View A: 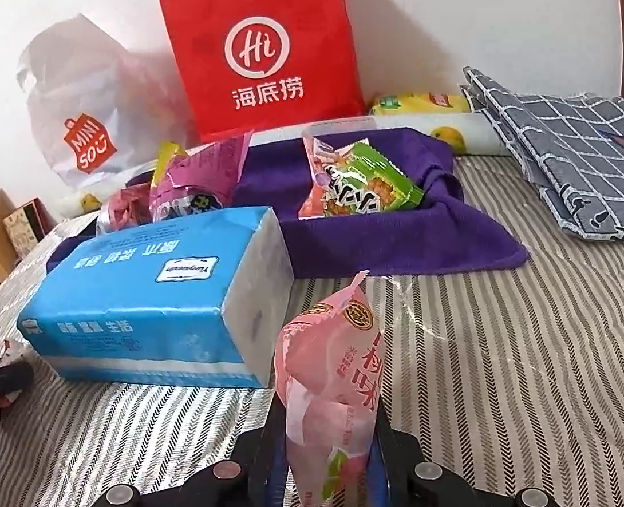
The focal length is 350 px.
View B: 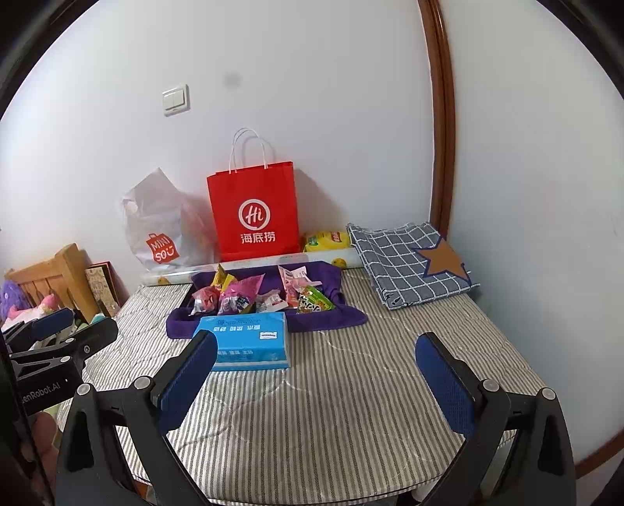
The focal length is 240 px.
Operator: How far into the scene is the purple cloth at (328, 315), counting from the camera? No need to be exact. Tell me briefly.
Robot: I'd estimate 42 centimetres.
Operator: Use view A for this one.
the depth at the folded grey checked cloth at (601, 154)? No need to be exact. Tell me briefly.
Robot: 27 centimetres from the camera.
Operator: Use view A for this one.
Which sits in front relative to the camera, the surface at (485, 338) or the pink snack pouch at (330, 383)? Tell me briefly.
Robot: It looks like the pink snack pouch at (330, 383) is nearer.
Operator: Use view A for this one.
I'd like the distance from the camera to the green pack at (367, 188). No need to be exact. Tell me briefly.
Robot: Estimated at 20 centimetres.
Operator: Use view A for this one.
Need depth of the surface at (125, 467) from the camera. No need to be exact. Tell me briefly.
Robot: The camera is 13 centimetres from the surface at (125, 467).
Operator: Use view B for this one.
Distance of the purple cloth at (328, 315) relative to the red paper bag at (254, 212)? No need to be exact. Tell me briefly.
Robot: About 34 centimetres apart.
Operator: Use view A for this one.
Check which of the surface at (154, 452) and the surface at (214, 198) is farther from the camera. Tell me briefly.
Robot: The farther one is the surface at (214, 198).
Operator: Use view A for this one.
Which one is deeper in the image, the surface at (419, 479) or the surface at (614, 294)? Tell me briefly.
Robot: The surface at (614, 294), by depth.
